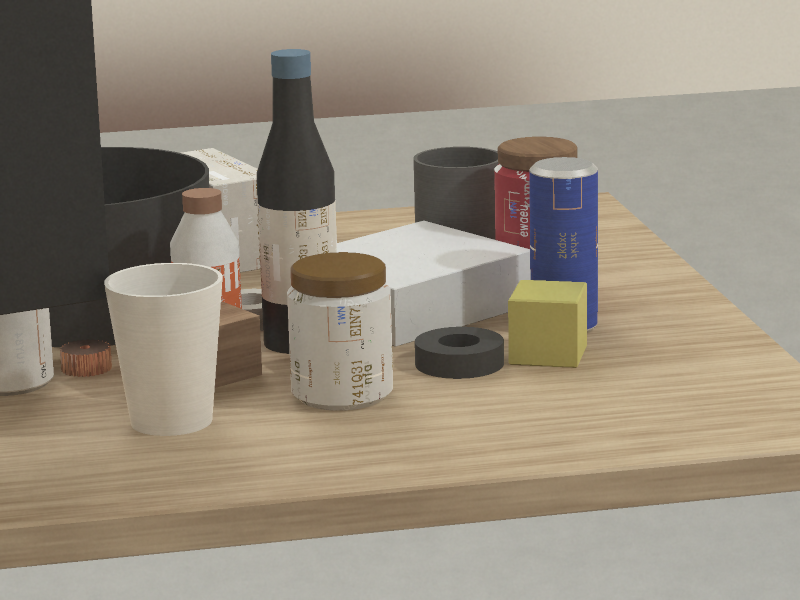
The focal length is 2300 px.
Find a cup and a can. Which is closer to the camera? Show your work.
Cup: at (167, 343), depth ≈ 159.1 cm
Can: at (565, 225), depth ≈ 177.8 cm
Comparison: 159.1 < 177.8
Closer to the camera: cup
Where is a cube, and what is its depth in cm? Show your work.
Position in the image: (547, 323)
Opposite edges: (547, 281), (547, 366)
Span in pixels = 366 − 281 = 85 px
True span ≈ 6.8 cm
Depth = focal length × true span / span in pixels = 2300 × 6.8 / 85 = 184.0 cm
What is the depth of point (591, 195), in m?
1.780
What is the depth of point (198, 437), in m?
1.615
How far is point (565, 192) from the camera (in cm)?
177.0
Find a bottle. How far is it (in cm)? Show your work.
Position in the image: (291, 191)
Opposite edges: (257, 202), (334, 199)
Span in pixels = √((334 − 257)² + (202 − 199)²) = 77 px
True span ≈ 5.9 cm
Depth = focal length × true span / span in pixels = 2300 × 5.9 / 77 = 176.2 cm
